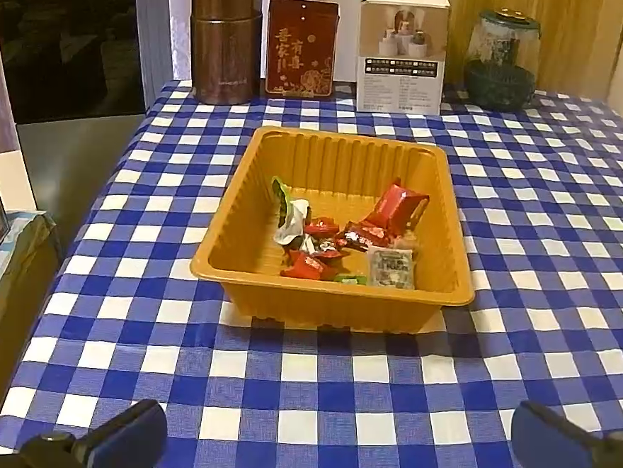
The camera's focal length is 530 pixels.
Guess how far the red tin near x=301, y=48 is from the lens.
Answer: 76.6 centimeters.
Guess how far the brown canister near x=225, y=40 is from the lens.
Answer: 73.2 centimeters.
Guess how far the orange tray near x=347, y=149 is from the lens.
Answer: 58.8 centimeters.
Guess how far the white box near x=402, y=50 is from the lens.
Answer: 73.9 centimeters.
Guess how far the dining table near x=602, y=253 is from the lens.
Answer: 54.8 centimeters.
